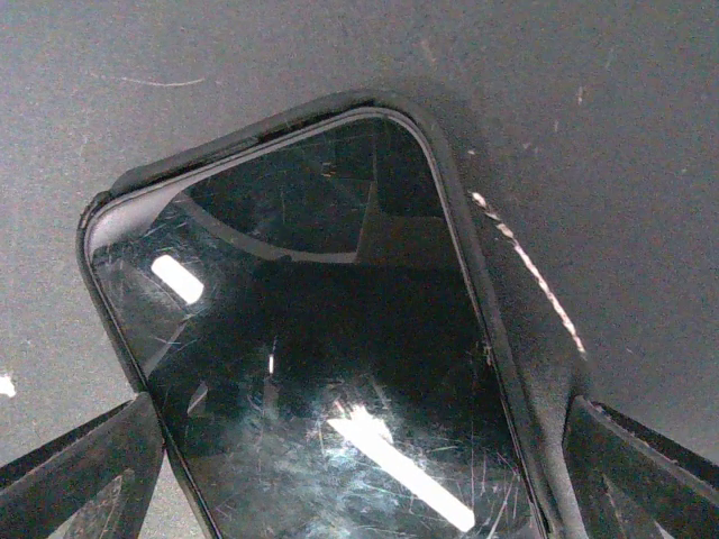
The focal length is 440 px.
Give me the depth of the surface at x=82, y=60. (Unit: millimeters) About 88mm
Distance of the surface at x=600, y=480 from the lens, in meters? About 0.08m
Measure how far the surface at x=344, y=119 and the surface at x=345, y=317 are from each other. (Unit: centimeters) About 4cm
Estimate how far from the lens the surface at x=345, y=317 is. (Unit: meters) About 0.08m
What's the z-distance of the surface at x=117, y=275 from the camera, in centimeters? About 9cm
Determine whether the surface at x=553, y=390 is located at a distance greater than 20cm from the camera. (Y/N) N
